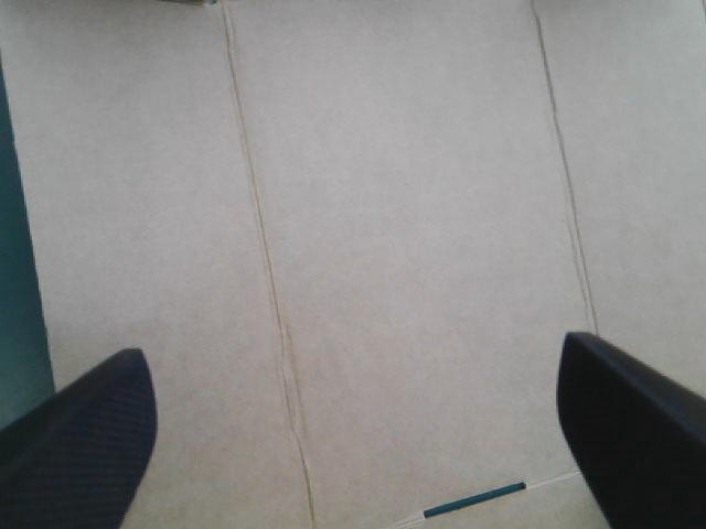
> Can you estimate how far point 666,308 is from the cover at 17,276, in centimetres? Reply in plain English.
The straight-line distance between the cover at 17,276 and point 666,308 is 36.7 cm.
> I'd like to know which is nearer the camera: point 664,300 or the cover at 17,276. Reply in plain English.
Of point 664,300 and the cover at 17,276, the shallower in depth is the cover at 17,276.
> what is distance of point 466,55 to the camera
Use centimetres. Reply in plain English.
Point 466,55 is at a depth of 33.0 cm.
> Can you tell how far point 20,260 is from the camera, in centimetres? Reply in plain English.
The z-distance from the camera to point 20,260 is 25.8 cm.
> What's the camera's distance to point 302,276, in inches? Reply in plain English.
The range from the camera to point 302,276 is 11.4 in.
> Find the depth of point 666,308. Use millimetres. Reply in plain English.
The camera sees point 666,308 at a depth of 346 mm.
